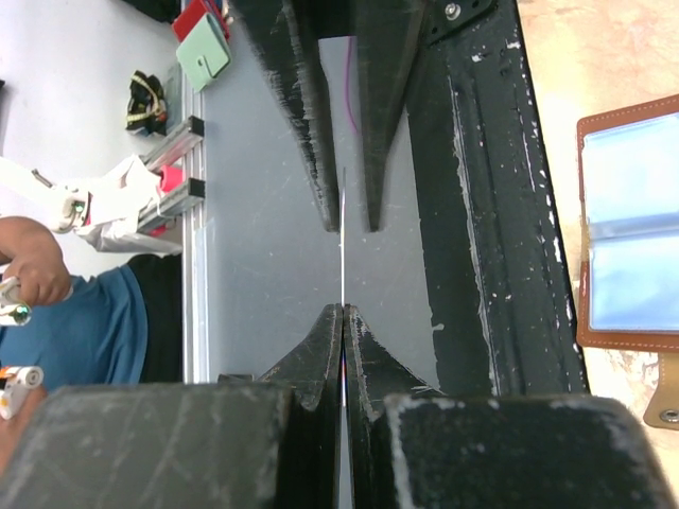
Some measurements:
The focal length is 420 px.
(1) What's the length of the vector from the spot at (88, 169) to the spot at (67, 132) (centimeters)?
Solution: 20.0
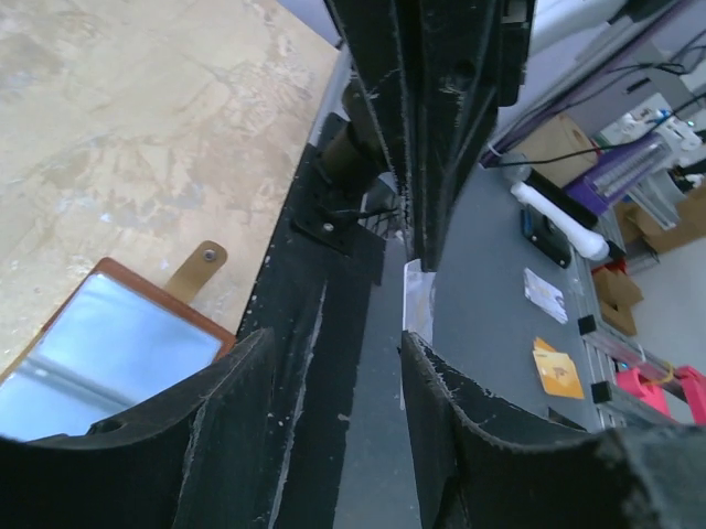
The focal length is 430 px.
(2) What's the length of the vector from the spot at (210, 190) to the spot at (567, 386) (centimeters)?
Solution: 50.2
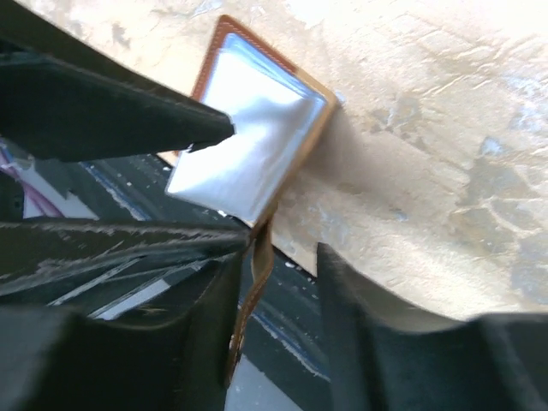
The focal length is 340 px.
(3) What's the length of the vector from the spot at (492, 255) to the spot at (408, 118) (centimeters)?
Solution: 7.8
